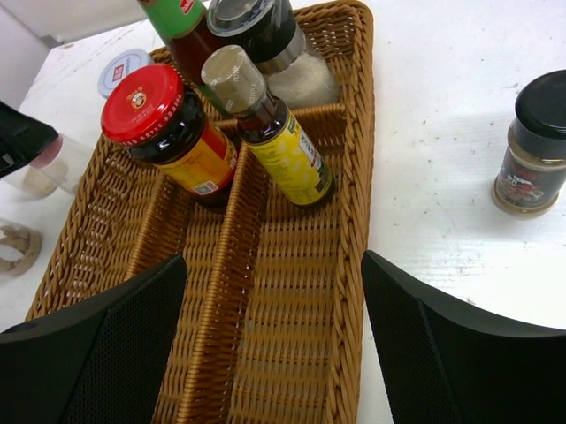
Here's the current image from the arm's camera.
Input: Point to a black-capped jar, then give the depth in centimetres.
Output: (533,146), 18.1cm
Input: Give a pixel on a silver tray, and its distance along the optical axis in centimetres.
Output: I don't see a silver tray.
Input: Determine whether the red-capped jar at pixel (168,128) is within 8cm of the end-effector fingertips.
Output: no
